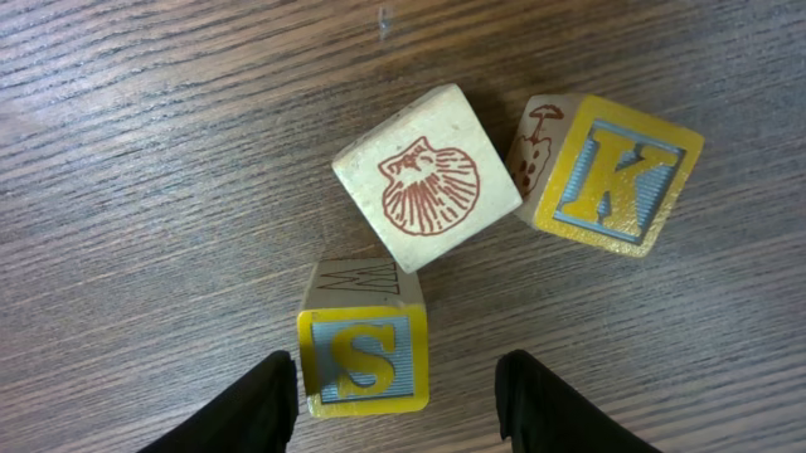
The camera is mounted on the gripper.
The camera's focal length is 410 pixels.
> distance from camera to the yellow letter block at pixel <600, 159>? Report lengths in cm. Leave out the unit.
8.5
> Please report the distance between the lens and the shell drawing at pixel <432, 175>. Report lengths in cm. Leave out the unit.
8.4
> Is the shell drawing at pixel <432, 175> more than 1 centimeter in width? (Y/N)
Y
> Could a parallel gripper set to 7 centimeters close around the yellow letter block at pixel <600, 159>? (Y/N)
Y
